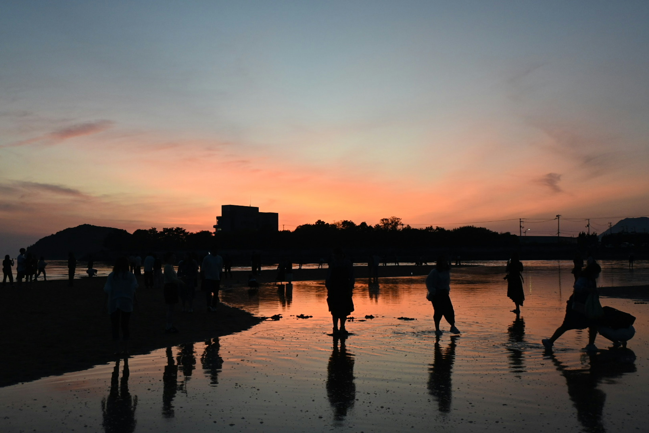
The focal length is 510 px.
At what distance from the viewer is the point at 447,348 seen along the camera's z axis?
392 inches

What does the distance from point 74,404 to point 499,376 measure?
589 centimetres

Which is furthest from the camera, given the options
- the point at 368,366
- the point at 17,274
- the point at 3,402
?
the point at 17,274

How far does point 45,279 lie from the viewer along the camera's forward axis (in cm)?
3503

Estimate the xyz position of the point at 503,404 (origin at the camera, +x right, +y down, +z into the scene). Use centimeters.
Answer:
(219, 230, 629)

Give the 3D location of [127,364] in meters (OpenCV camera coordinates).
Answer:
(-3.42, 2.56, 8.91)

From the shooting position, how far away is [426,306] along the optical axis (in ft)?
57.4

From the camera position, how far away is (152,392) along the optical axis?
7.02 metres

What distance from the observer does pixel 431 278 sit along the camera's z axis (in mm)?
11883

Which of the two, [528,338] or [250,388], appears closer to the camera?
[250,388]

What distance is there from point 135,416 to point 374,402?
9.39ft

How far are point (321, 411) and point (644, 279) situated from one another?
33260mm

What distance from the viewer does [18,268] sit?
25.0 meters

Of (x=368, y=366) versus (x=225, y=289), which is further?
(x=225, y=289)

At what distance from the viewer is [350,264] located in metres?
12.2

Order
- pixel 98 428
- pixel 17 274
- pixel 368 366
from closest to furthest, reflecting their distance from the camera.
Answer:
1. pixel 98 428
2. pixel 368 366
3. pixel 17 274

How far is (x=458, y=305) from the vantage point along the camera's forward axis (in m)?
17.5

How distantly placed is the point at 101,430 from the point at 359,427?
2.75m

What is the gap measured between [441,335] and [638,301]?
442 inches

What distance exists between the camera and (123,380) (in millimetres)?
7734

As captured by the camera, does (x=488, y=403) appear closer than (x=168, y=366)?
Yes

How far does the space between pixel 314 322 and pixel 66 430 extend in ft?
28.4

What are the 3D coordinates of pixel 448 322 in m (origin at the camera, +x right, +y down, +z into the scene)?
(2.87, 2.43, 11.84)
